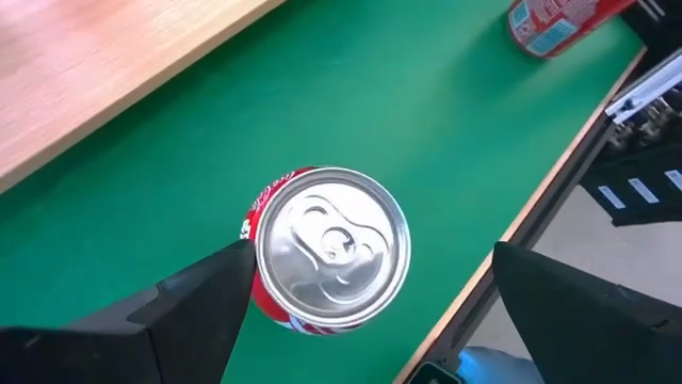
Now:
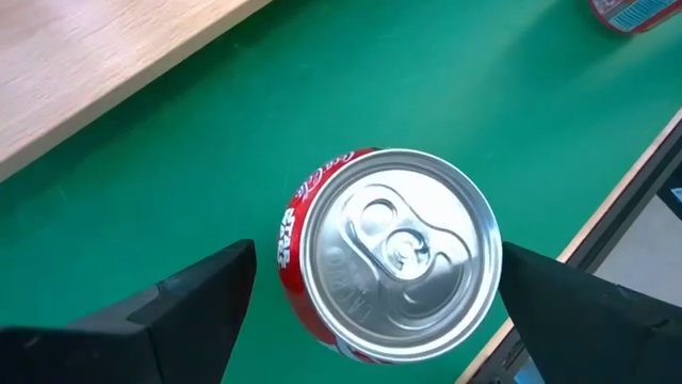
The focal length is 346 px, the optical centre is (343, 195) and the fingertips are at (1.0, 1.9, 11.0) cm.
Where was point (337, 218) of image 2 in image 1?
[283, 223]
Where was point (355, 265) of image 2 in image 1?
[297, 257]
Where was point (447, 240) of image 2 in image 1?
[368, 234]
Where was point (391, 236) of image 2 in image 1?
[325, 233]
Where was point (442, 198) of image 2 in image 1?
[365, 203]
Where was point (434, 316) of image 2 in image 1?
[361, 292]
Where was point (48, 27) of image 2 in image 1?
[28, 64]
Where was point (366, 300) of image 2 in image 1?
[307, 283]
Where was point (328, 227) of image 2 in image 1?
[276, 230]
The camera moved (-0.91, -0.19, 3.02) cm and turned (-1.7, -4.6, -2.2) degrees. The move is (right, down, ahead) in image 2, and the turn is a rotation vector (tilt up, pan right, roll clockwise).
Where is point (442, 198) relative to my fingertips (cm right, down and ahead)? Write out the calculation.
Match in image 1: (365, 203)
Lens distortion: small
Corrected for the turn = (365, 203) rotated by (1.7, 4.6, 2.2) degrees = (393, 194)
Parallax in x = 393 − 442 = -49 px
Pixels from centre = 393 − 343 = 50 px
Depth = (focal length × move right − pixels from centre × move ahead) ÷ parallax = (346 × (-0.91) − 50 × 3.02) ÷ (-49) = (-314.86 − 151) ÷ (-49) = -465.86 ÷ (-49) = 9.5 cm
Right of the camera = (x − centre x) × depth ÷ focal length = (442 − 343) × 9.5 ÷ 346 = 2.7 cm
Down from the camera = (y − centre y) × depth ÷ focal length = (198 − 195) × 9.5 ÷ 346 = 0.1 cm
Offset = (right, down, depth) − fingertips = (2.7, 0.1, 9.5) − (1.0, 1.9, 11.0) = (1.7, -1.8, -1.5) cm
Would the fingertips close on that exact spot? no
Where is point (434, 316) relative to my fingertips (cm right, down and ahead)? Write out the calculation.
Match in image 1: (361, 292)
Lens distortion: small
Corrected for the turn = (361, 292) rotated by (1.7, 4.6, 2.2) degrees = (385, 283)
Parallax in x = 385 − 434 = -49 px
Pixels from centre = 385 − 343 = 42 px
Depth = (focal length × move right − pixels from centre × move ahead) ÷ parallax = (346 × (-0.91) − 42 × 3.02) ÷ (-49) = (-314.86 − 126.84) ÷ (-49) = -441.7 ÷ (-49) = 9.0 cm
Right of the camera = (x − centre x) × depth ÷ focal length = (434 − 343) × 9.0 ÷ 346 = 2.4 cm
Down from the camera = (y − centre y) × depth ÷ focal length = (316 − 195) × 9.0 ÷ 346 = 3.1 cm
Offset = (right, down, depth) − fingertips = (2.4, 3.1, 9.0) − (1.0, 1.9, 11.0) = (1.4, 1.2, -2.0) cm
Would the fingertips close on that exact spot? yes
